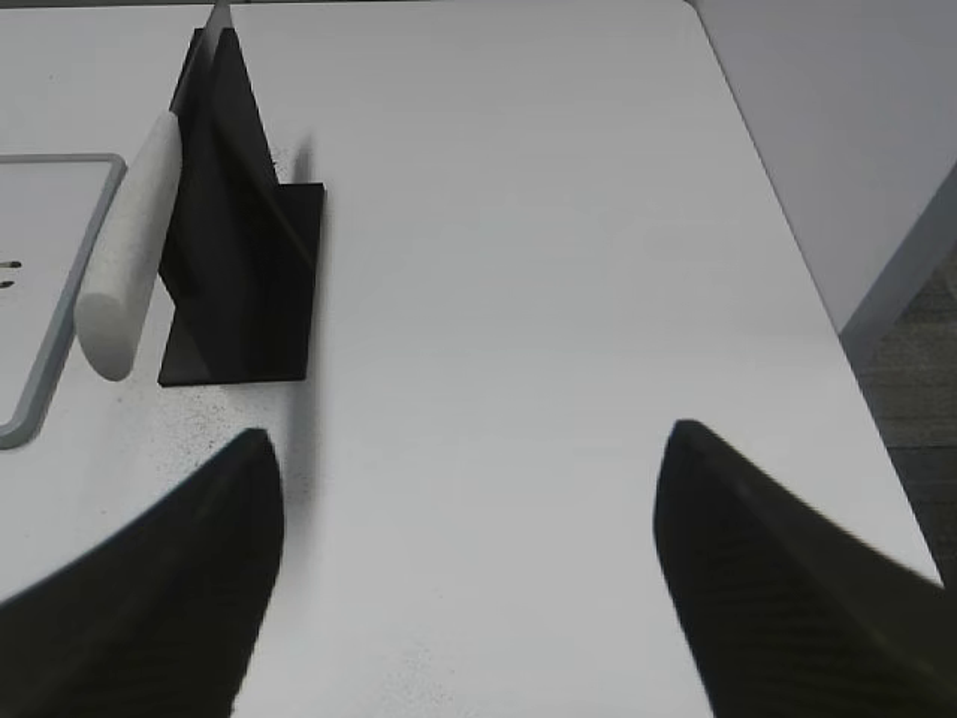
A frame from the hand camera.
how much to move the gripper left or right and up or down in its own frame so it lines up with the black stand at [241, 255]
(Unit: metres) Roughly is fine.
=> Shift 0.12 m to the left and 0.05 m down.
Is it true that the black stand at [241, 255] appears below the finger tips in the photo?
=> No.
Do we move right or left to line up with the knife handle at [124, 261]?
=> Left, no doubt.
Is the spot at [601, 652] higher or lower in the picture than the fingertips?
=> The spot at [601, 652] is lower in the picture.
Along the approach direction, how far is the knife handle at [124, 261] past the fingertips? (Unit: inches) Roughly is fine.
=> Around 6 in forward.
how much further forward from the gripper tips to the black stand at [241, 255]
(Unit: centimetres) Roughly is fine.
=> 28 cm along the approach axis.
